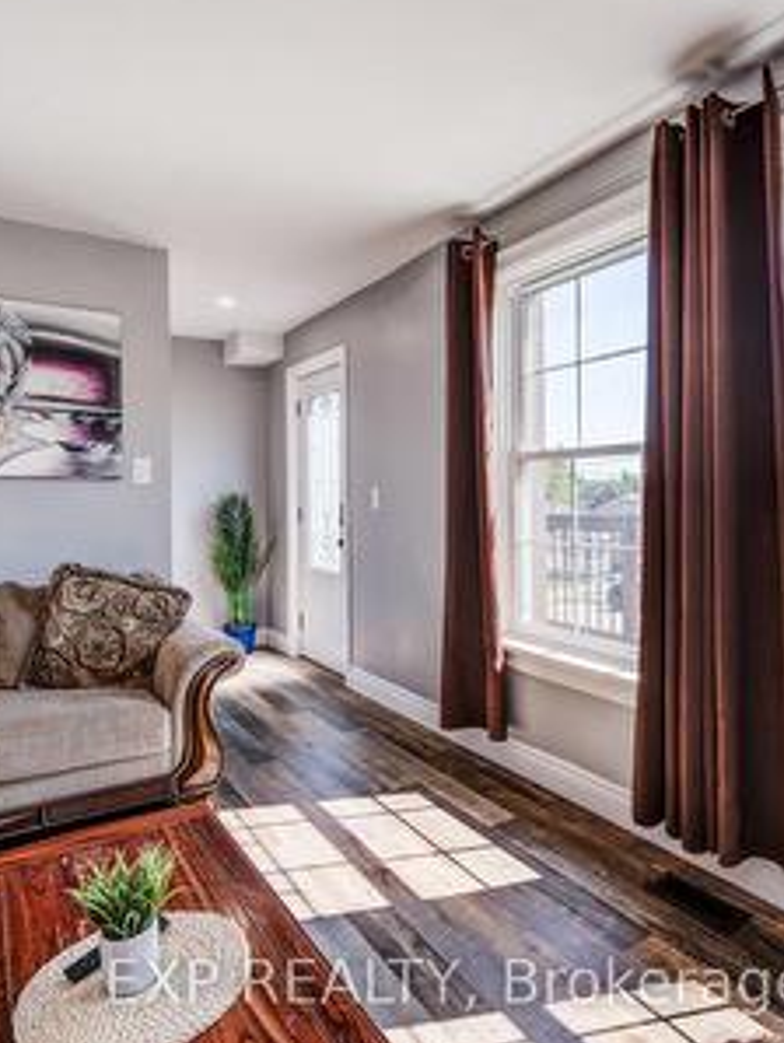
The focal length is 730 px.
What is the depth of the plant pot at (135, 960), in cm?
117.5
